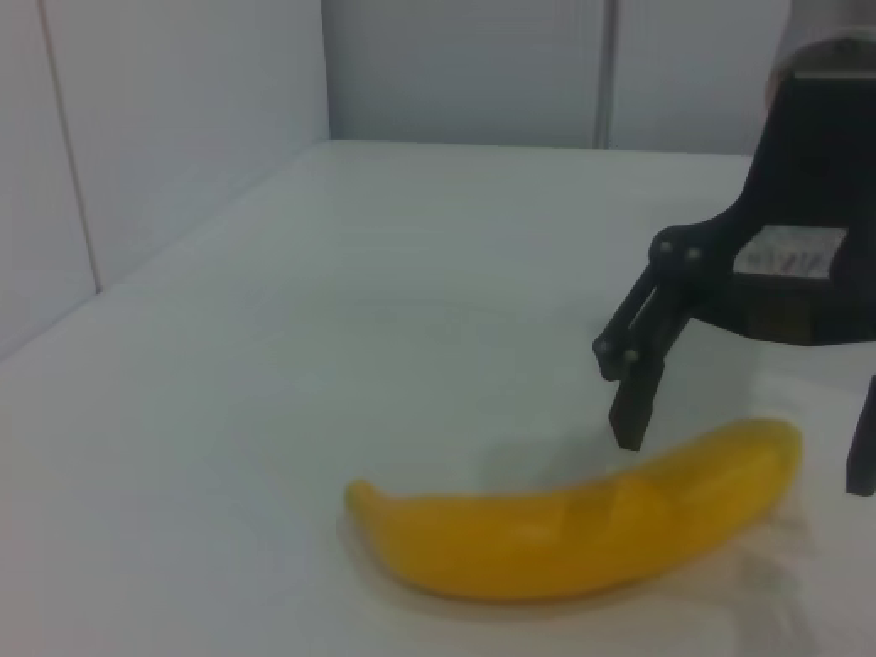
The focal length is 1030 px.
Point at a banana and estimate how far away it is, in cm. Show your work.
Pixel: (556, 541)
Endpoints: (376, 552), (788, 488)
Apparent size = √((788 − 376)² + (552 − 488)²) = 417 px
Real size ≈ 15.9 cm
Depth = focal length × real size ÷ apparent size = 1030 × 15.9 ÷ 417 = 39.3 cm
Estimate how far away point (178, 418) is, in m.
0.505
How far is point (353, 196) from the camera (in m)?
0.774
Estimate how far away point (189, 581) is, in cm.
39.5
